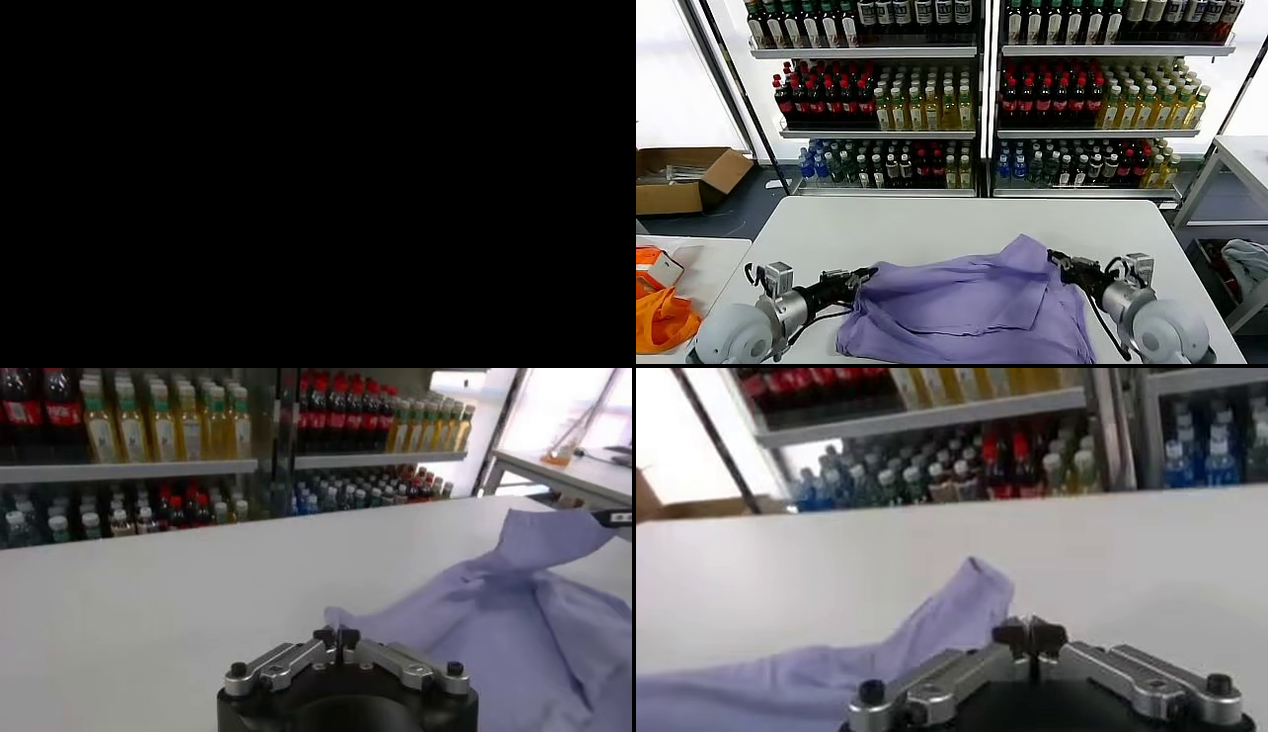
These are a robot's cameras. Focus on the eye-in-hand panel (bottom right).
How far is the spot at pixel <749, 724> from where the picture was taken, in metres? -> 0.378 m
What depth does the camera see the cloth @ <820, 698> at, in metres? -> 0.381 m
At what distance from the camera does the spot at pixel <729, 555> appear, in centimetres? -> 68.0 cm
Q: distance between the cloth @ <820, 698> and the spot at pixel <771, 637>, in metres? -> 0.147 m
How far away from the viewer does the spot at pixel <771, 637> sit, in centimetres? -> 50.6 cm
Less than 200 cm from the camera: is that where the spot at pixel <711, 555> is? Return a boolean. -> true
